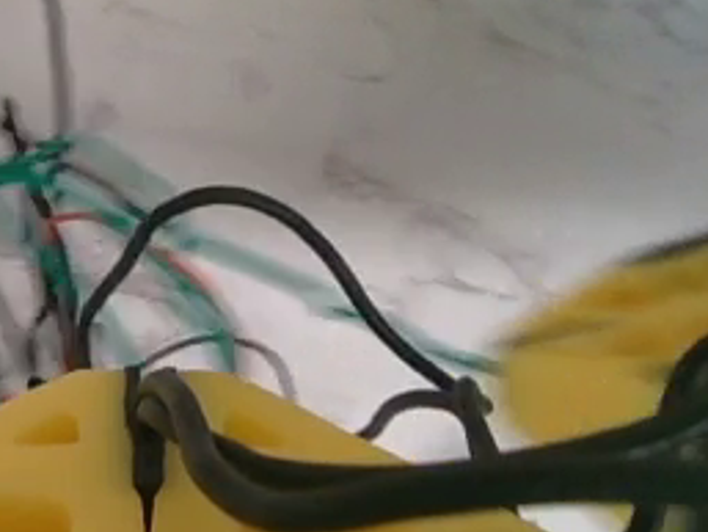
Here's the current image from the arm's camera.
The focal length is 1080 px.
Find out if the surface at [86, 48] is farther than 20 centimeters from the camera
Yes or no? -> Yes
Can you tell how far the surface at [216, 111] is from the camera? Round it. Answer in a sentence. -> I'd say 34 centimeters.
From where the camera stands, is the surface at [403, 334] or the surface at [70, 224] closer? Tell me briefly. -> Looks like the surface at [70, 224].
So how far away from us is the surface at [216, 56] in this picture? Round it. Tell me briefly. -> 34 centimeters, roughly.
